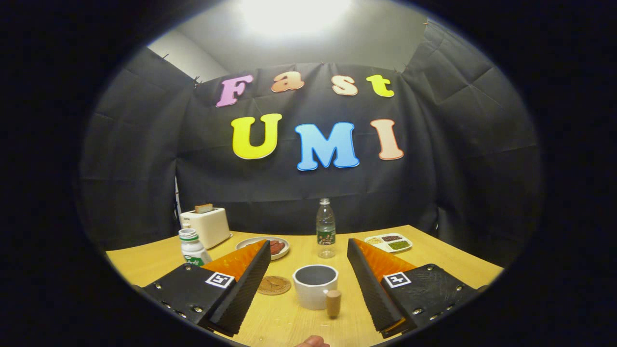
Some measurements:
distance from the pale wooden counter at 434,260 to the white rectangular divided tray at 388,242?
19.1 cm
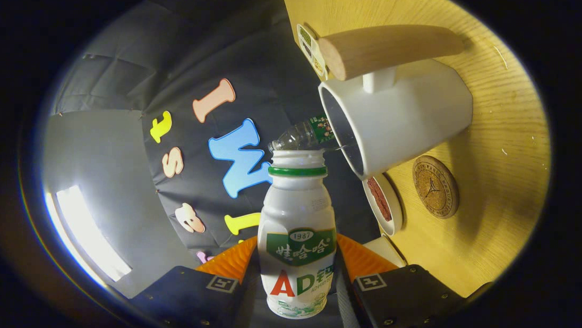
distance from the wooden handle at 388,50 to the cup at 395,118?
4.7 cm
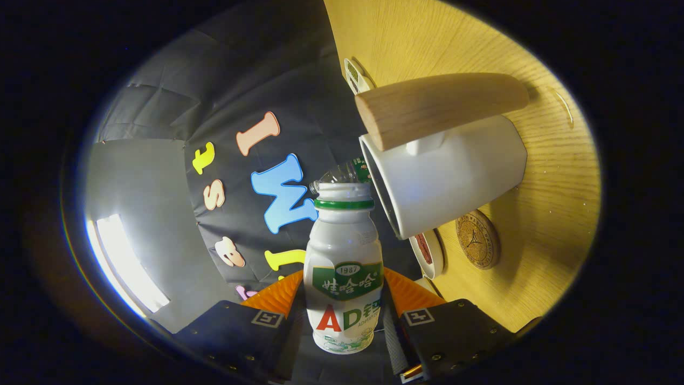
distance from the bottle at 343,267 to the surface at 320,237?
2.6 cm
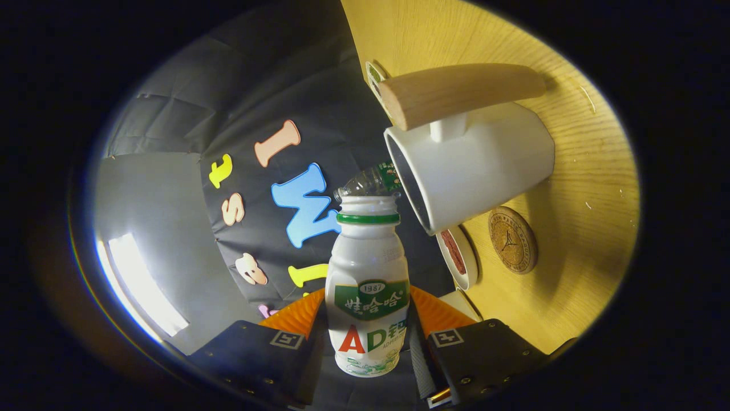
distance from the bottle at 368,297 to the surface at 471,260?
29.7 cm
